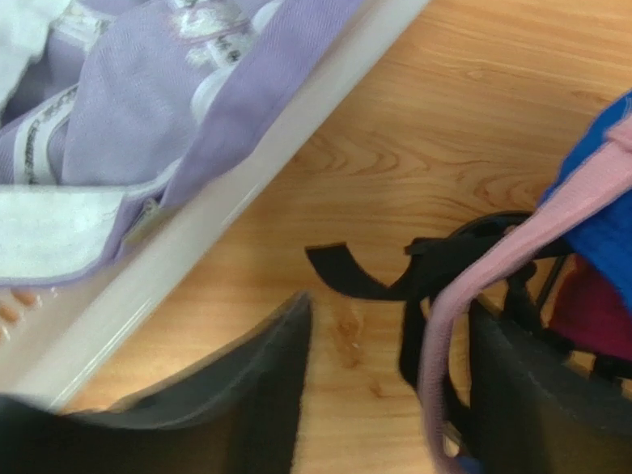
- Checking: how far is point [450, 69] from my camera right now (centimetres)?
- About 30 centimetres from the camera.
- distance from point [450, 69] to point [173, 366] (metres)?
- About 0.22 metres apart.
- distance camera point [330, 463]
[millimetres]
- Roughly 268 millimetres from the viewpoint.
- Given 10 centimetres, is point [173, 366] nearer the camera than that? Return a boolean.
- False
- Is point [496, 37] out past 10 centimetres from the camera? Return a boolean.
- True
